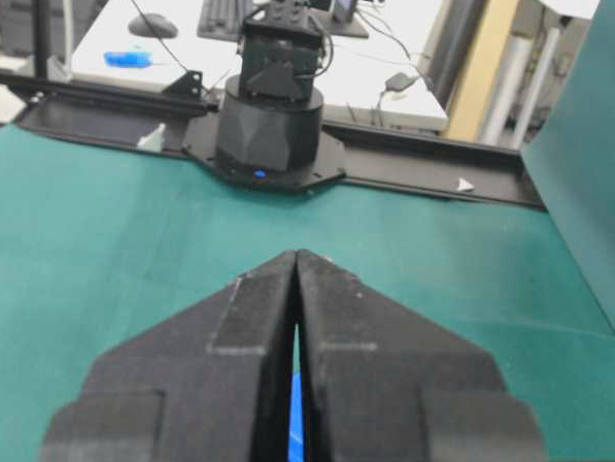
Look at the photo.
### what is distance of pixel (78, 193) to the camera
(Unit: inches)
~28.0 in

### I need to know which of pixel (139, 61) and pixel (608, 318) is farther from the camera.
Pixel (139, 61)

### What distance separates pixel (78, 193) from pixel (139, 61) in inches?
~18.7 in

### is pixel (522, 248) further away than 70 in from cam
True or false?
False

